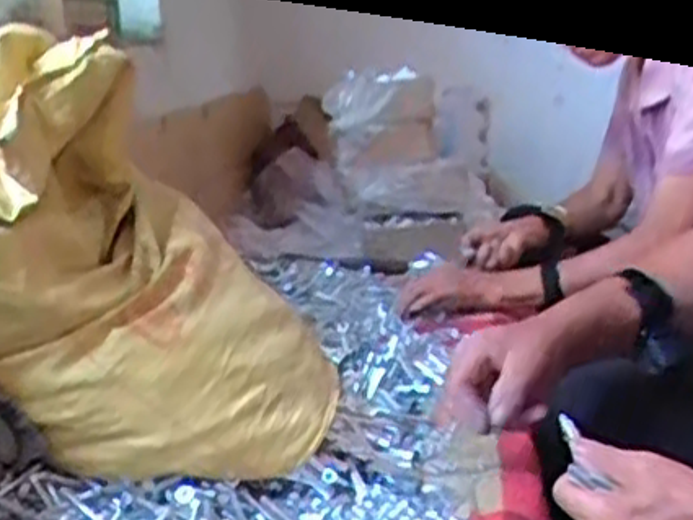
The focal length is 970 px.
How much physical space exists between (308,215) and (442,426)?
1.365m

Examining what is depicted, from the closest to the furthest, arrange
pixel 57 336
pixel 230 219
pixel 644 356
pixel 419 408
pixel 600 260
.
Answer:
pixel 57 336 < pixel 644 356 < pixel 419 408 < pixel 600 260 < pixel 230 219

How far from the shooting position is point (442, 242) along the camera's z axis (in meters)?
1.971

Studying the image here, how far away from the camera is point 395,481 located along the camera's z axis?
0.916m

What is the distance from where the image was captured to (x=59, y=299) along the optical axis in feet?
2.464

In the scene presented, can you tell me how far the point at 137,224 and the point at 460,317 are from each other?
0.709m

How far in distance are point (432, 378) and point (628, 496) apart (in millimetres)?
506

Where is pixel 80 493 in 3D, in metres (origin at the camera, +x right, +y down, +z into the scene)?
(-0.223, 0.195, 0.804)

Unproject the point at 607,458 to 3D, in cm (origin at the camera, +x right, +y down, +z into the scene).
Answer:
(19.8, 15.1, 74.9)

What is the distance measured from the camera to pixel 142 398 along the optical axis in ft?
2.605

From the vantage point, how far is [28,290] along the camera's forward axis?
736mm

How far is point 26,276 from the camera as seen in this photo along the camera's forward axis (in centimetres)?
73.1

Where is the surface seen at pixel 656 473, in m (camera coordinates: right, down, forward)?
(0.223, 0.154, 0.713)

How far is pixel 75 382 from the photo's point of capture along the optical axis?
78.5 cm

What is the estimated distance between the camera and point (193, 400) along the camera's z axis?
0.822m

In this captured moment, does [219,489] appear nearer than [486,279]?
Yes

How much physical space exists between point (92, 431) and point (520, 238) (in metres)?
1.085

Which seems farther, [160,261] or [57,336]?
[160,261]

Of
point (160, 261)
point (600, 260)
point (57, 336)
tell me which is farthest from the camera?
point (600, 260)

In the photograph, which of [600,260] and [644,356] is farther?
[600,260]

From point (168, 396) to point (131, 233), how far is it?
203 mm

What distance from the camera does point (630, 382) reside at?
1028 mm

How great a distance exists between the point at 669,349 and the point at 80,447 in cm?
57.0
